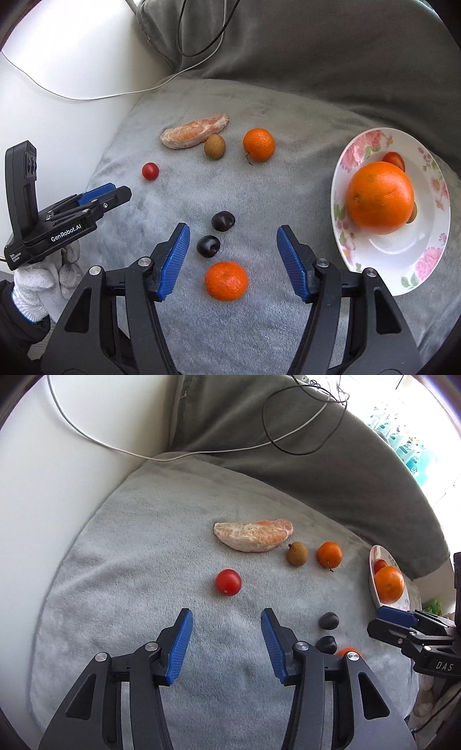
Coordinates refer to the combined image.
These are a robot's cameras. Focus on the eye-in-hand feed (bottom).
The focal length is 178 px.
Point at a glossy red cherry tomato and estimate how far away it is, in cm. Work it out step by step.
Pixel: (228, 586)
Edge pixels: (214, 582), (242, 582)
Span in the image = 242 - 214 = 28 px
True span ~ 2.5 cm
Distance = focal length * true span / span in the image = 178 * 2.5 / 28 = 15.9 cm
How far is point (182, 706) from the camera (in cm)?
11.3
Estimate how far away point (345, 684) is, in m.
0.05
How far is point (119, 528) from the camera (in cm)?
17.1
